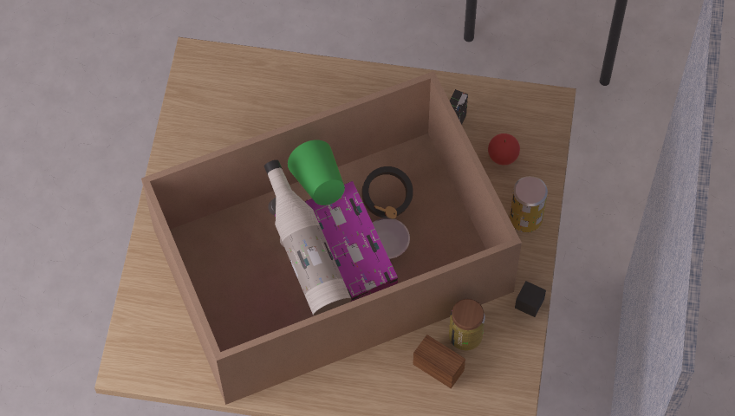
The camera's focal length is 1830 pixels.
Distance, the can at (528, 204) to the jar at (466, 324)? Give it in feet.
0.9 ft.
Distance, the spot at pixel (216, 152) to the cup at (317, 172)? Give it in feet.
0.7 ft.
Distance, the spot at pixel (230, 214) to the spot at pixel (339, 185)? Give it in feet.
1.0 ft.
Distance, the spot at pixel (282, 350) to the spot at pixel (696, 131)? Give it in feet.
2.8 ft.
